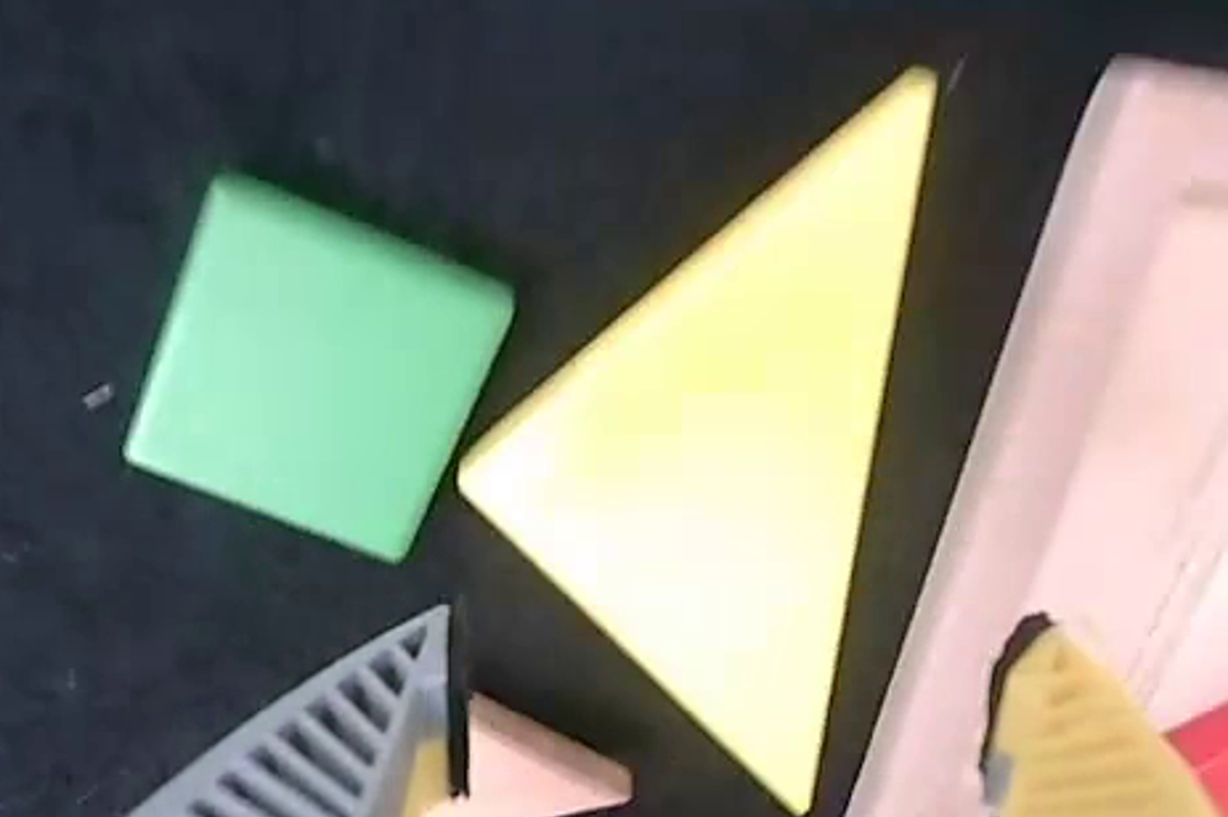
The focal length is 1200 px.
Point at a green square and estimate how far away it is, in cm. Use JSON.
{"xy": [316, 364], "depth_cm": 13.6}
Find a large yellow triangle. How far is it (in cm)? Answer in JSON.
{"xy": [728, 518], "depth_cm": 14.9}
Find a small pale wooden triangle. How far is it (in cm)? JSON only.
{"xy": [529, 775], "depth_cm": 16.3}
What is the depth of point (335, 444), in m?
0.14
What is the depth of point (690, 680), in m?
0.16
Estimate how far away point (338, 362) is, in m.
0.14
